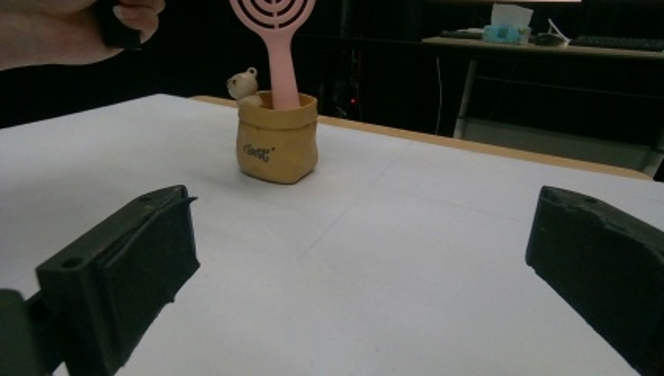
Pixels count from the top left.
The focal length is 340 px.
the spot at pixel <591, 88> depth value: 1362 mm
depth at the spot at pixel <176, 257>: 79 mm
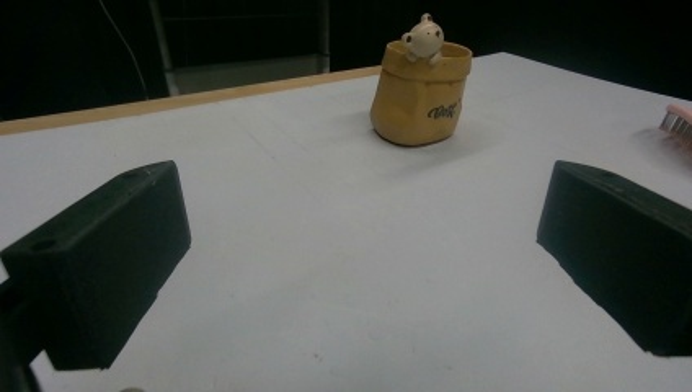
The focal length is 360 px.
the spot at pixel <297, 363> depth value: 151 mm
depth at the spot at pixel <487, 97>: 446 mm
